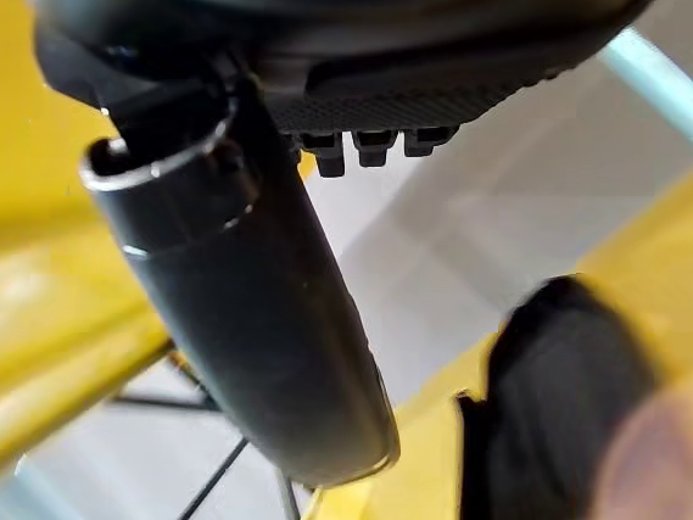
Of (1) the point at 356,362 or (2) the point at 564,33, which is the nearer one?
(2) the point at 564,33

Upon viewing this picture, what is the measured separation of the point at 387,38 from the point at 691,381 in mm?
271

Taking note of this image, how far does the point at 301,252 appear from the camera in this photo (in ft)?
0.199

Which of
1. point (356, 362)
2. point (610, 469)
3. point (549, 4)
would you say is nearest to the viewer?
point (549, 4)

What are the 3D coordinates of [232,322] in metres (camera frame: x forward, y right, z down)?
(0.060, -0.019, 0.010)

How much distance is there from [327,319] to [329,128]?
0.128ft

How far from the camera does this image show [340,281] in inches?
2.81

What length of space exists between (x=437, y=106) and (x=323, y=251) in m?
0.033

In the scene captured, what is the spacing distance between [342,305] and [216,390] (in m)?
0.029

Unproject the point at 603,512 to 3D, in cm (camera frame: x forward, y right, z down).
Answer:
(20.3, 14.2, 14.0)

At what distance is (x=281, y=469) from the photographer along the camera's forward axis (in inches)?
3.26

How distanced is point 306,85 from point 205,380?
55 mm

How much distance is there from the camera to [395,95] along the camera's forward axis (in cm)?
6.3

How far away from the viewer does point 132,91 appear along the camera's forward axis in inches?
1.96

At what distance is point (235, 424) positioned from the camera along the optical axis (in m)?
0.074

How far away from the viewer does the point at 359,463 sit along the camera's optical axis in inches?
3.34

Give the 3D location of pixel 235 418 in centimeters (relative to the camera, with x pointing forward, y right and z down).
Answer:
(7.2, -2.2, 3.1)

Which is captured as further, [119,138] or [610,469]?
[610,469]

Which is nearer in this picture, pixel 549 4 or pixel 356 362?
pixel 549 4

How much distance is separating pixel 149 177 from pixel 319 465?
0.226 feet

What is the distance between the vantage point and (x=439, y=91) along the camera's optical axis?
6.2 cm

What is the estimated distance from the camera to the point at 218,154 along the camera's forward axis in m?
0.049

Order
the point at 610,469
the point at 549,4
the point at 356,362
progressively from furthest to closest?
the point at 610,469 > the point at 356,362 > the point at 549,4
